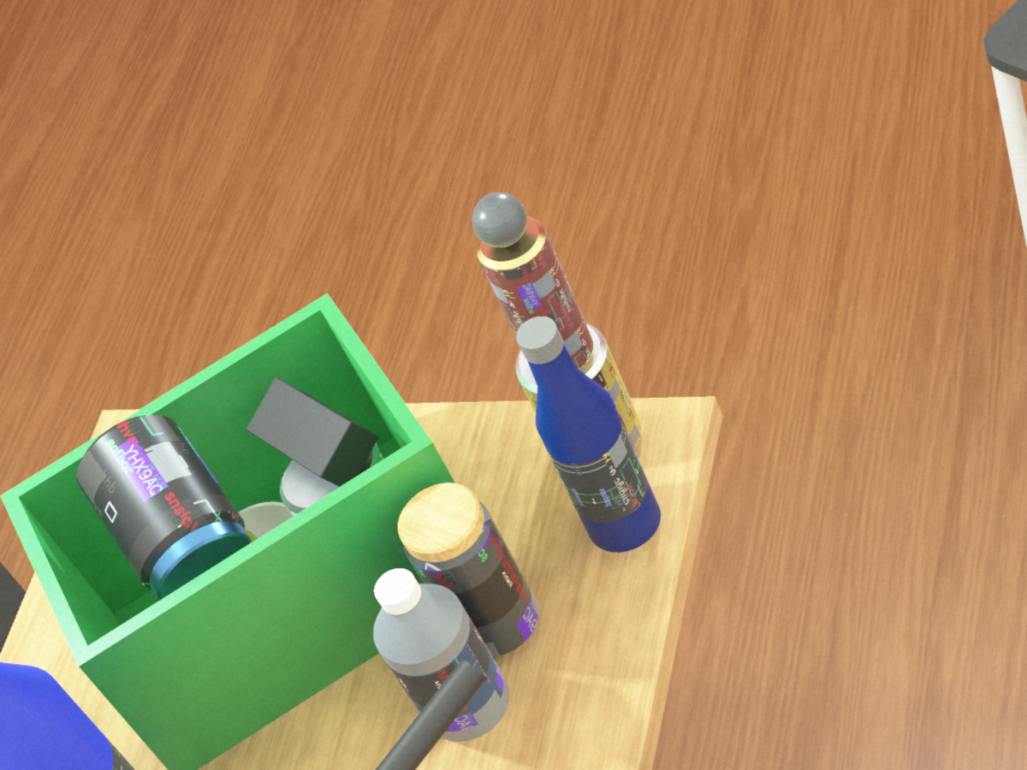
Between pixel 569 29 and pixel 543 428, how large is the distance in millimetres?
1969

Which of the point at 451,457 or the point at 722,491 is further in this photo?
the point at 722,491

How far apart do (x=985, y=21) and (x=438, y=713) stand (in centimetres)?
200.7

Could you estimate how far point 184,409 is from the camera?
165.9 centimetres

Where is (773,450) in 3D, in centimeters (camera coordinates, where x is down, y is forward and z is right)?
(8.5, 273.4, 33.8)

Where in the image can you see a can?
[537, 287]

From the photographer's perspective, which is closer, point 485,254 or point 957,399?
point 485,254

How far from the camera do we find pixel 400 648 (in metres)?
1.488

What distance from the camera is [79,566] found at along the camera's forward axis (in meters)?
1.706

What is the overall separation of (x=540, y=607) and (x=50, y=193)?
7.089 ft

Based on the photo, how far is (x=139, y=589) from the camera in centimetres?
175.2

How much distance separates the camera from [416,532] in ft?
4.986

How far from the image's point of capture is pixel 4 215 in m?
3.568

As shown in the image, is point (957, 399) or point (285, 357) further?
point (957, 399)

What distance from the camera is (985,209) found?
2.885 meters

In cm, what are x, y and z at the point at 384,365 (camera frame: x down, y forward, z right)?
(-2.8, 305.5, -18.7)

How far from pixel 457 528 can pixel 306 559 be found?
0.393ft

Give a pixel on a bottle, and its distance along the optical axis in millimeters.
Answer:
(435, 648), 1486 millimeters

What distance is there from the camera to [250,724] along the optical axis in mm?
1625
